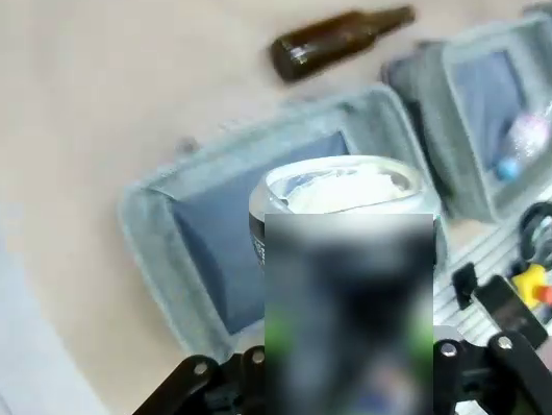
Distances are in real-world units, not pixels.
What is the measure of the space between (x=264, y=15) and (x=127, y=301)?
35.5 cm

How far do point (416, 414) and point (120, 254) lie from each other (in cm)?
35.3

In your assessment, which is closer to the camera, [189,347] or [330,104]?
[189,347]

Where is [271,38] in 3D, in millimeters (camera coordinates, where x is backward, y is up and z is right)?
(-404, 194, -5)

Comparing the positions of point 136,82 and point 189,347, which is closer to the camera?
point 189,347

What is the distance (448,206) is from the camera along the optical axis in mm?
442

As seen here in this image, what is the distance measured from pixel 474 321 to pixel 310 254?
71.8 centimetres

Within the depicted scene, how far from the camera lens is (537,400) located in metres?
0.068

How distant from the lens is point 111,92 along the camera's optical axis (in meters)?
0.362

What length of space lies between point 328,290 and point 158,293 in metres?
0.240

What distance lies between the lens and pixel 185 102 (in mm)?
383

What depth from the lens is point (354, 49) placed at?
38.8 cm

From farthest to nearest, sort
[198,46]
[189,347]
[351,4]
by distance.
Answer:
1. [351,4]
2. [198,46]
3. [189,347]

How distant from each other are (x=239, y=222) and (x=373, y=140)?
175 millimetres

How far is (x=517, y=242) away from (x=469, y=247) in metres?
0.152

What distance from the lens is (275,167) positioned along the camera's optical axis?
402 mm

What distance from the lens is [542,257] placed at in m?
0.687

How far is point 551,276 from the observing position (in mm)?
703

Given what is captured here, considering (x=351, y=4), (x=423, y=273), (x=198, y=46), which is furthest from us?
(x=351, y=4)

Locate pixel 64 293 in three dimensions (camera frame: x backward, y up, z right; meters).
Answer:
(-0.354, -0.092, -0.227)

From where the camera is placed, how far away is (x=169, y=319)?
29.5cm

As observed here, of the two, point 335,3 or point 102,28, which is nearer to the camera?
point 102,28

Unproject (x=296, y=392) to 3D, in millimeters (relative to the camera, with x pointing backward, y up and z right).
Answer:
(-83, -44, 5)
